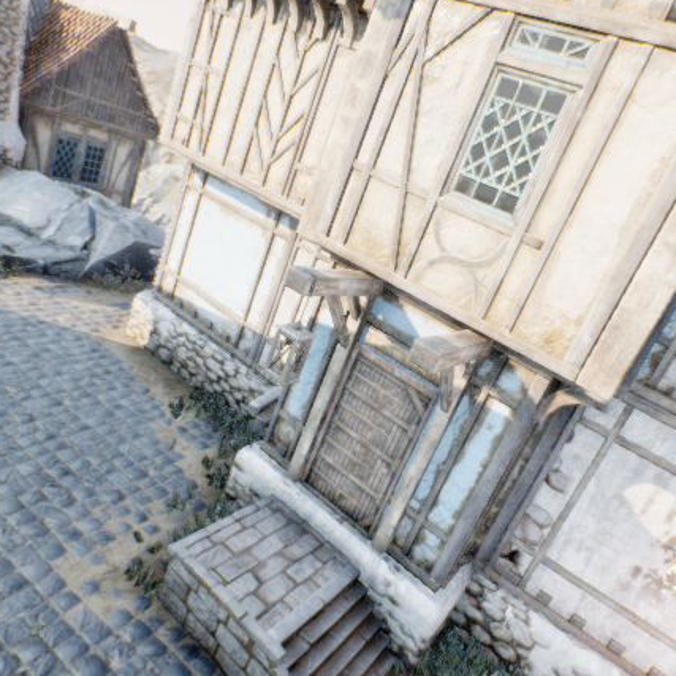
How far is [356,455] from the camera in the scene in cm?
629

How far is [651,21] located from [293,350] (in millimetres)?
4318

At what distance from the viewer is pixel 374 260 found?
227 inches

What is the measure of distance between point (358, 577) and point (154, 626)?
2245mm

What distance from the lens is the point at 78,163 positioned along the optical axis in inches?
639

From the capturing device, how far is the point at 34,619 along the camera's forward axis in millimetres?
5235

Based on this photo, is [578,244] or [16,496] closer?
[578,244]

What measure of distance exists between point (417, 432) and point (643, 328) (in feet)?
8.59

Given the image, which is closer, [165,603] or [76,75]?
[165,603]

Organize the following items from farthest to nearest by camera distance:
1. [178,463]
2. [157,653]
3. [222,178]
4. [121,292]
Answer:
[121,292]
[222,178]
[178,463]
[157,653]

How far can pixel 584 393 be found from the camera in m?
4.64

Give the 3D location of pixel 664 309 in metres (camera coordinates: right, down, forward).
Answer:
(2.83, -0.25, 4.12)

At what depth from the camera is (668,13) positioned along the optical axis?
4090 mm

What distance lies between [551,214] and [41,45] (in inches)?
633

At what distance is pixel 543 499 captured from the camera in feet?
19.6

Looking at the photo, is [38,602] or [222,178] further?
[222,178]

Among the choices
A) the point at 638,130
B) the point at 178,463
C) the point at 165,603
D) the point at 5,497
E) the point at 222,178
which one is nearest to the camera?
the point at 638,130

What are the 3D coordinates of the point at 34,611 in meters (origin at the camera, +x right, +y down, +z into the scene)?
(-2.94, 2.68, 5.30)

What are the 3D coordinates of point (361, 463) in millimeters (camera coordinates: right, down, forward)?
(324, 1540, 6261)

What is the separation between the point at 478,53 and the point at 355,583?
5.99m

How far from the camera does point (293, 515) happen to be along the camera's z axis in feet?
21.6

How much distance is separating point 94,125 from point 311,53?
1119 centimetres

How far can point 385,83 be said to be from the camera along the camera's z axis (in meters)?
5.51
